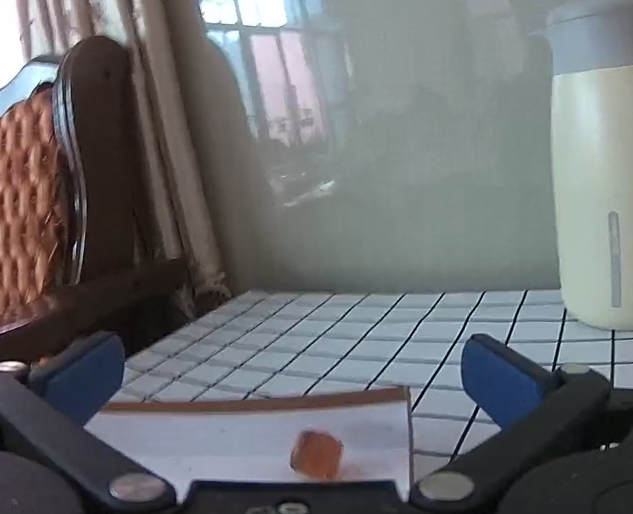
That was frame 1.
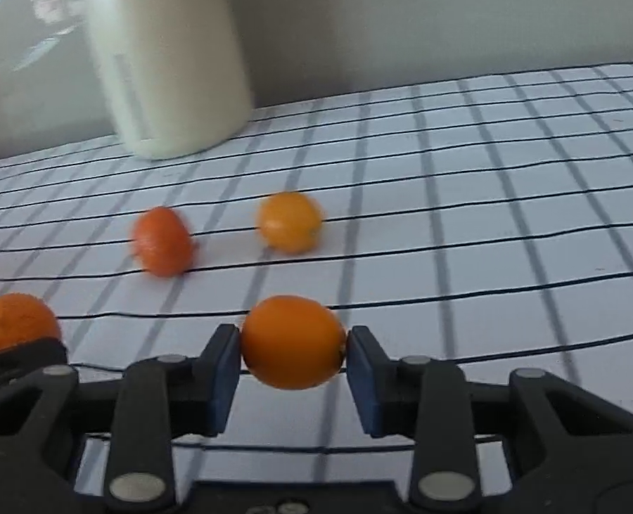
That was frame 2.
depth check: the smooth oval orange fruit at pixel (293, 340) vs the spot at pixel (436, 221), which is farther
the spot at pixel (436, 221)
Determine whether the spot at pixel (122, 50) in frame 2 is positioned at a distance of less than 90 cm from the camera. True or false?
true
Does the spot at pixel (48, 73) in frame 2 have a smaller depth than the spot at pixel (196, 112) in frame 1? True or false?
true
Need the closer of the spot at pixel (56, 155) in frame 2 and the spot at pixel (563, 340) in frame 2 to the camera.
the spot at pixel (563, 340) in frame 2
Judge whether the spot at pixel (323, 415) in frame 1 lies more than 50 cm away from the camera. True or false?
false
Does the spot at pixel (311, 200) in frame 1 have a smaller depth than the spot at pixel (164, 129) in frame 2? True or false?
false
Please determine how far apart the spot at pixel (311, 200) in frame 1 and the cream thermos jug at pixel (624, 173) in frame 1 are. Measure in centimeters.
40.8 cm
